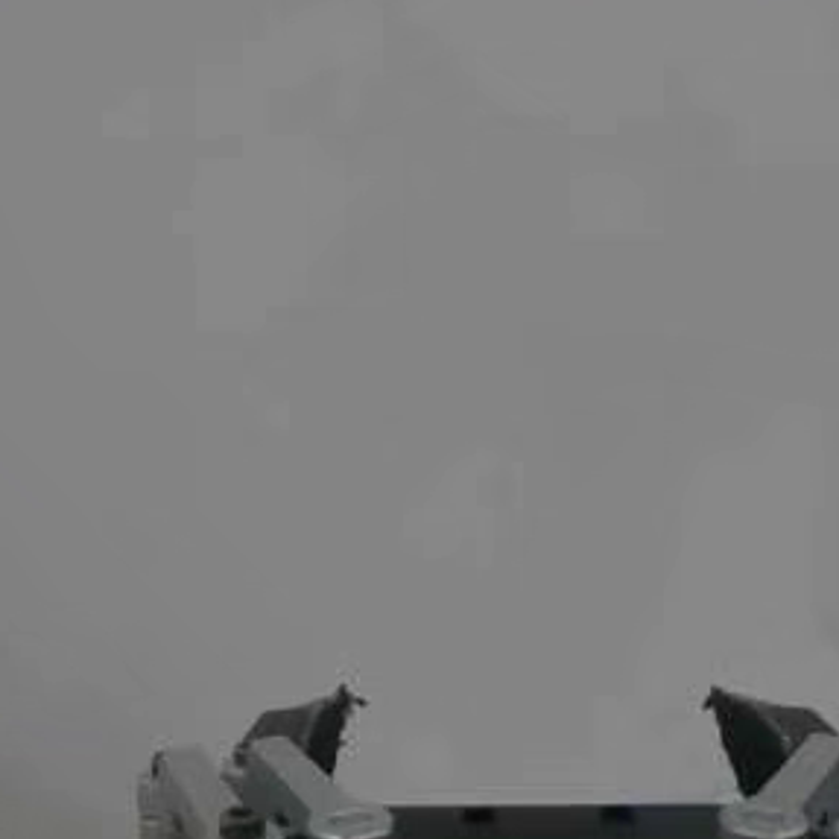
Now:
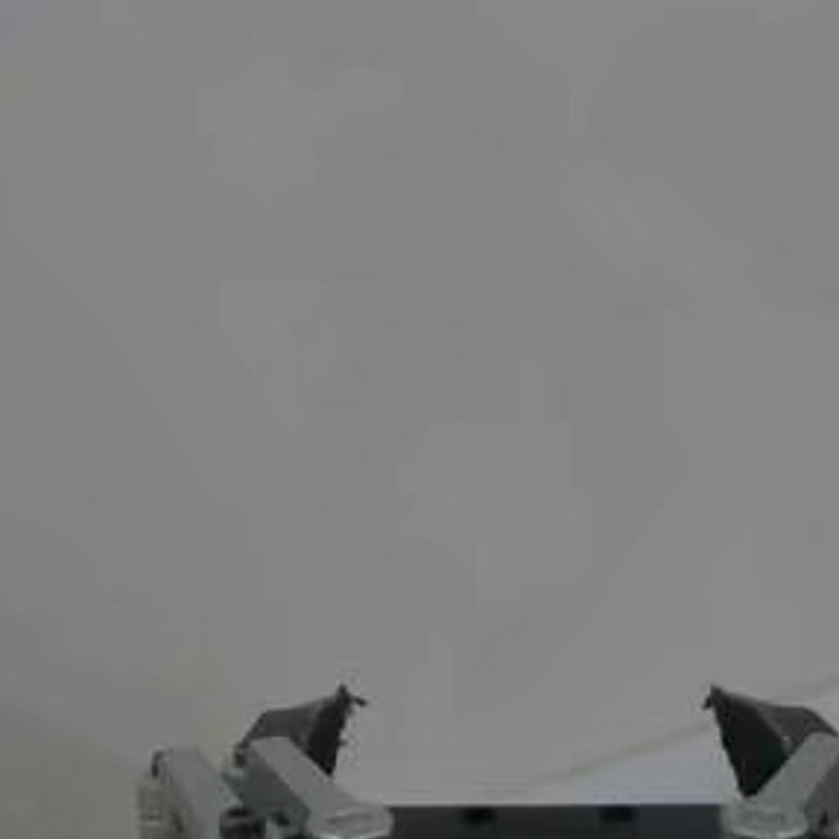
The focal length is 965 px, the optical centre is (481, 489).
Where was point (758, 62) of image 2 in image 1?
[747, 147]
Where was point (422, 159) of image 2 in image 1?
[420, 236]
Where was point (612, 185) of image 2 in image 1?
[605, 263]
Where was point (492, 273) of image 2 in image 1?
[487, 347]
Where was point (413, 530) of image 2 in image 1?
[407, 597]
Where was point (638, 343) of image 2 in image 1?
[630, 416]
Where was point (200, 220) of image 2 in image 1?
[201, 293]
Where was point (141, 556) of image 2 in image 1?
[137, 621]
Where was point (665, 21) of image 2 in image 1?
[656, 108]
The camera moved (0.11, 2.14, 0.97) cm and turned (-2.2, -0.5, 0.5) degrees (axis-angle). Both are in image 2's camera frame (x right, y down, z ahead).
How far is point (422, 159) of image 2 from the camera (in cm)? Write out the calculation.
Same point in image 1: (420, 236)
Lens distortion: small
With the camera's turn undone = (420, 236) rotated by (2.2, 0.5, -0.5) degrees = (425, 197)
Disparity in y = 197 - 159 = 38 px
Pixels from centre = 197 - 489 = -292 px
Depth = (focal length * move down - pixels from centre * move ahead) / disparity = (965 * 2.14 - (-292) * 0.97) / 38 = (2065.1 - (-283.24)) / 38 = 2348.34 / 38 = 61.8 cm
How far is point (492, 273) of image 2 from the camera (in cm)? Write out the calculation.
Same point in image 1: (487, 347)
Lens distortion: small
With the camera's turn undone = (487, 347) rotated by (2.2, 0.5, -0.5) degrees = (494, 309)
Disparity in y = 309 - 273 = 36 px
Pixels from centre = 309 - 489 = -180 px
Depth = (focal length * move down - pixels from centre * move ahead) / disparity = (965 * 2.14 - (-180) * 0.97) / 36 = (2065.1 - (-174.6)) / 36 = 2239.7 / 36 = 62.2 cm
